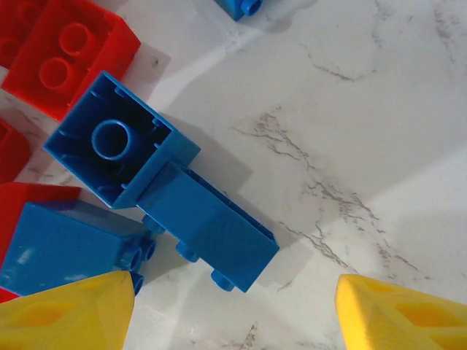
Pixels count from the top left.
Imagine looking back at the camera from the far side of the scene. Would the blue lego at (70, 240) be on your left or right compared to the blue brick at (214, 231)? Answer in JSON.
=> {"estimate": "right"}
Does a leftward nudge carry the blue lego at (70, 240) away from the centre or toward the centre of the image? Answer in JSON.
=> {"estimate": "away from the centre"}
